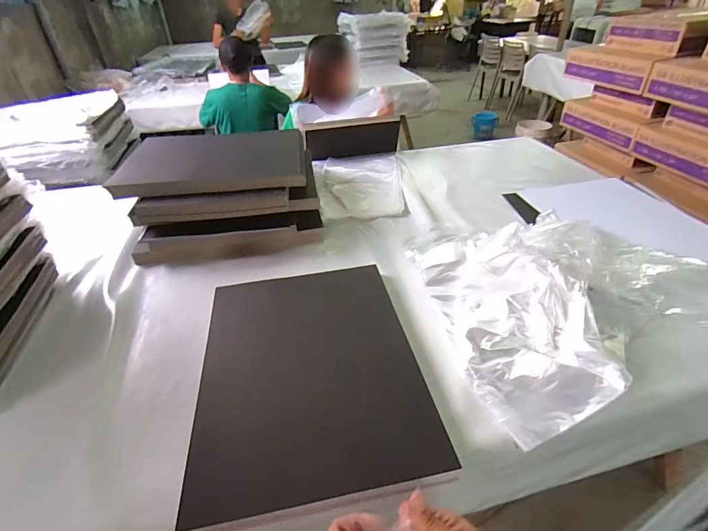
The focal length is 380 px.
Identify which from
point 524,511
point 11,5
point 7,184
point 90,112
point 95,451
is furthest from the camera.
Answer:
point 11,5

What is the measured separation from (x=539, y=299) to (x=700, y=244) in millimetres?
602

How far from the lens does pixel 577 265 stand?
82.8 centimetres

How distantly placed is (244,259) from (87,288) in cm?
36.1

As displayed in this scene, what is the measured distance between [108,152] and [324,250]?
967 millimetres

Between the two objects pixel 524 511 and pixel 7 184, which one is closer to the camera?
pixel 7 184

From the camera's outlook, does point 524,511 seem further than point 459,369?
Yes

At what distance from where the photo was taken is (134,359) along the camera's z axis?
73.0 cm

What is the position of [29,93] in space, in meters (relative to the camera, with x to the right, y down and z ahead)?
(-1.763, -0.937, 2.086)

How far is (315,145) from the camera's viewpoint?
144.9 cm

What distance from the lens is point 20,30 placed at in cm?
202.4

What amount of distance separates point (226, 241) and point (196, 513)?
25.05 inches

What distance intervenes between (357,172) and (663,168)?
139.8cm

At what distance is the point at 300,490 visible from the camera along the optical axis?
1.855 feet

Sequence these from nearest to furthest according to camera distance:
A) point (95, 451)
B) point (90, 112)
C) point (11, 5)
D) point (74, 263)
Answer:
point (95, 451) → point (74, 263) → point (90, 112) → point (11, 5)

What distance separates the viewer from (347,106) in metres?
1.623

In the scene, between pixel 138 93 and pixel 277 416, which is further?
pixel 138 93

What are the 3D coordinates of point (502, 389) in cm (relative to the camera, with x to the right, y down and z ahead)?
(25.1, 20.9, 64.6)

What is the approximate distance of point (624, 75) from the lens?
1661mm

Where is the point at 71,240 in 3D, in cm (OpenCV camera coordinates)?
(-80.1, -7.0, 108.5)

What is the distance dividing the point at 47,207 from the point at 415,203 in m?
1.130

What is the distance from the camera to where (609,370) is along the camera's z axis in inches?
24.92

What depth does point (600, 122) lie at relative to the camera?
1.860 m
